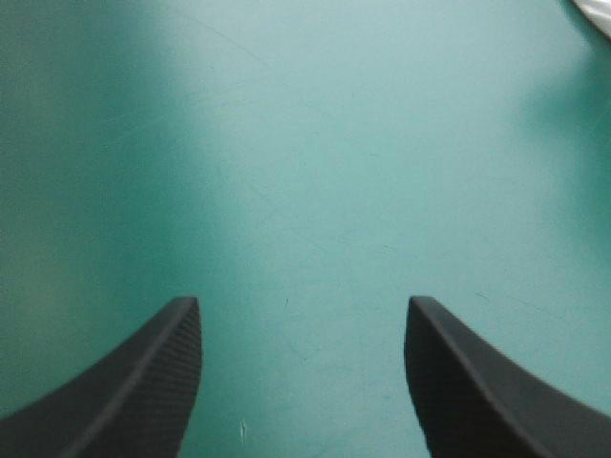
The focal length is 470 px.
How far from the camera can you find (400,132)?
0.35 meters

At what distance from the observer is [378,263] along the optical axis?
29.2 cm

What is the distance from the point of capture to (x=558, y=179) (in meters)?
0.33

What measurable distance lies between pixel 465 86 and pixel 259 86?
166mm

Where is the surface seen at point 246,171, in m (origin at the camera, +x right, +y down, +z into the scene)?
(-0.039, -0.024, 0.335)

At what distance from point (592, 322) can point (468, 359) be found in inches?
9.12

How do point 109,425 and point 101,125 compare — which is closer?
point 109,425

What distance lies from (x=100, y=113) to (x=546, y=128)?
339 millimetres

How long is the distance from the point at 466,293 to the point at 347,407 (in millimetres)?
97

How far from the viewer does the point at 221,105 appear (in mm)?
373

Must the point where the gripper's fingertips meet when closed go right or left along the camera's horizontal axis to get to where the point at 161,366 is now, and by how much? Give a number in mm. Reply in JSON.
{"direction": "left", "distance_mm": 28}

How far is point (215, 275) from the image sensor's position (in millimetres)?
288

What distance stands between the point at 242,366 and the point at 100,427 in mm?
200

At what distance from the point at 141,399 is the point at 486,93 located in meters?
0.36

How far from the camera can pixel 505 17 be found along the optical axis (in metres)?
0.43

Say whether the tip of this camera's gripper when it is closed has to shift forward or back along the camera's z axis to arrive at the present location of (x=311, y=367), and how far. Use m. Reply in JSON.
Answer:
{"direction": "forward", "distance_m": 0.136}

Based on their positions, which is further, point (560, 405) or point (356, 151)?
point (356, 151)

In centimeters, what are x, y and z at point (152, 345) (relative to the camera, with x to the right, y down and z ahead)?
(-2.8, 2.7, 9.0)

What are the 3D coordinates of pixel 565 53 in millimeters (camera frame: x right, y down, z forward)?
(223, -128, 402)

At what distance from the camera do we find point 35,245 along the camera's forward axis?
0.30m

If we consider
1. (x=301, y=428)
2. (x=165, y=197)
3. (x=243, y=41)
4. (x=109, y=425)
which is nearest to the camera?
(x=109, y=425)

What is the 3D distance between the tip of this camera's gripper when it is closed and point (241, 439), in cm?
14.7

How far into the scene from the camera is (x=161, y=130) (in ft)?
1.18

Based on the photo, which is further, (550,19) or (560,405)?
(550,19)

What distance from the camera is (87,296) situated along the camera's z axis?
28.1cm

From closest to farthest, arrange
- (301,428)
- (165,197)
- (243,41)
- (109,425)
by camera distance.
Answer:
(109,425), (301,428), (165,197), (243,41)

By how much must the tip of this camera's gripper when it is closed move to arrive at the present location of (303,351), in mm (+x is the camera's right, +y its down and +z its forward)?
(-1, 49, 141)
